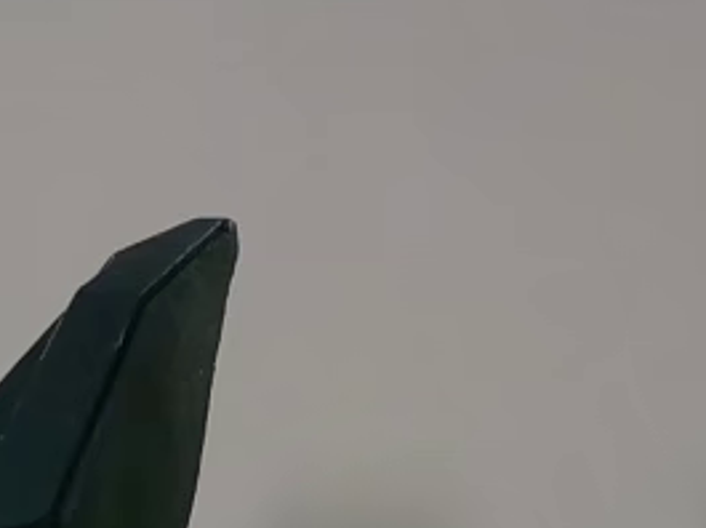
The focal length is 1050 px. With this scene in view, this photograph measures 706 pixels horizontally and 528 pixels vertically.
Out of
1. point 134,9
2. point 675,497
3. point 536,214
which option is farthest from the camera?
point 134,9

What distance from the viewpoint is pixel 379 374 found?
21.0cm

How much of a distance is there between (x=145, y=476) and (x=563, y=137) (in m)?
0.20

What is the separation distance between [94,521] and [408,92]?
0.23m

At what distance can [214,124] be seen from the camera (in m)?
0.28

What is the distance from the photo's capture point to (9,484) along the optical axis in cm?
8.2

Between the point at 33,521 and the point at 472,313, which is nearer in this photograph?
the point at 33,521

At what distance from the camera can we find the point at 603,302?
22.7 centimetres

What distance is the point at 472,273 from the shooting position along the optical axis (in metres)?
0.23

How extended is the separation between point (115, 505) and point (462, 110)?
0.21 meters

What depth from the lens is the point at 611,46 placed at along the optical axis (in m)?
0.32

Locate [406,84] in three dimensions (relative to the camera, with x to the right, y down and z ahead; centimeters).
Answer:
(1.6, -5.1, 30.0)

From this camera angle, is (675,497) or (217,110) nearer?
(675,497)

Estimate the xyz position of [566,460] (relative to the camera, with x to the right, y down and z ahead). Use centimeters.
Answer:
(3.9, 3.6, 19.3)

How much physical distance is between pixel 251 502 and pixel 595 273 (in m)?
0.10

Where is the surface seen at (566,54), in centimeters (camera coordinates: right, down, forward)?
(6.6, -6.3, 31.6)

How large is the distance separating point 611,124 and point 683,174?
2.8 cm

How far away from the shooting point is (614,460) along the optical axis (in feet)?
0.63

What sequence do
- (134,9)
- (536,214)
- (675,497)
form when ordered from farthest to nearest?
(134,9) → (536,214) → (675,497)

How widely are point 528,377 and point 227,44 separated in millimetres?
158

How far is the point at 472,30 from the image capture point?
0.33m

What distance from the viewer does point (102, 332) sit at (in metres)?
0.10
